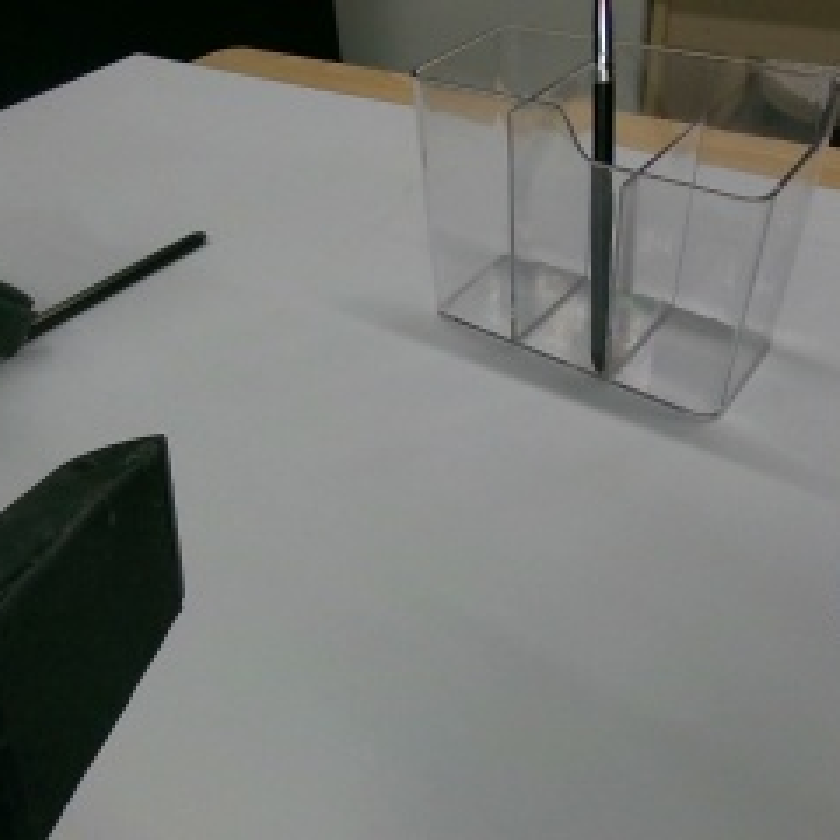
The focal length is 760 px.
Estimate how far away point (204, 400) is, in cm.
29.7
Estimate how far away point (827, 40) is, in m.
1.253
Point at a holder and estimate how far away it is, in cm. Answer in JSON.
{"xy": [715, 166], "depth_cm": 26.5}
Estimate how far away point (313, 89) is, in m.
0.542
